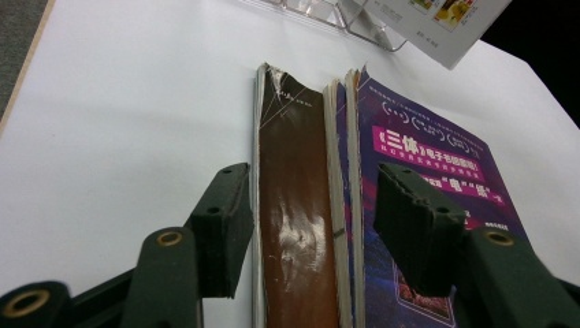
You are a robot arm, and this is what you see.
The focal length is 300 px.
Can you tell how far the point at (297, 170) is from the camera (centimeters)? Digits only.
19.5
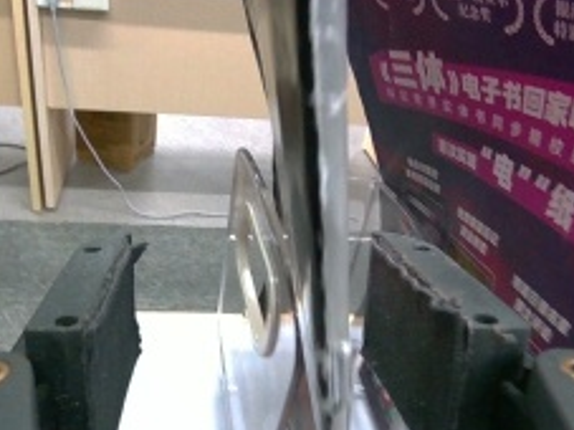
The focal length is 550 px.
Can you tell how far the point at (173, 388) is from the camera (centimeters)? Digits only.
31.7
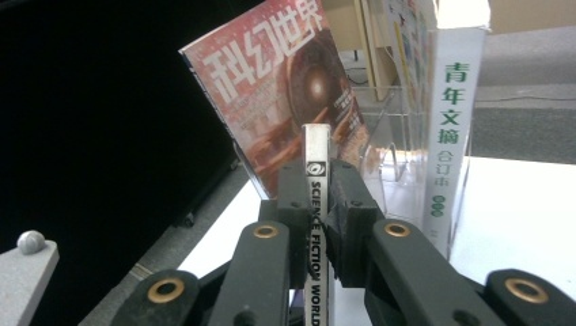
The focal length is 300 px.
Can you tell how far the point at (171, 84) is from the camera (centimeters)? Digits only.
122.0
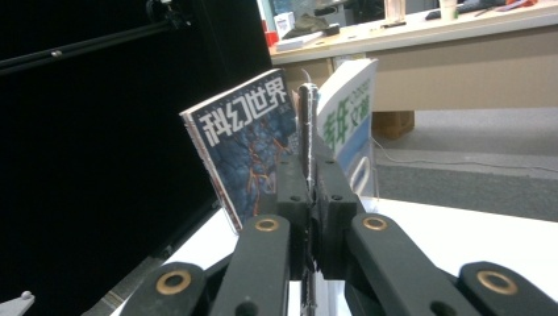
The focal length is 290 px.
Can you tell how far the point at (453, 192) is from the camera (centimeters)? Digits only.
140.6
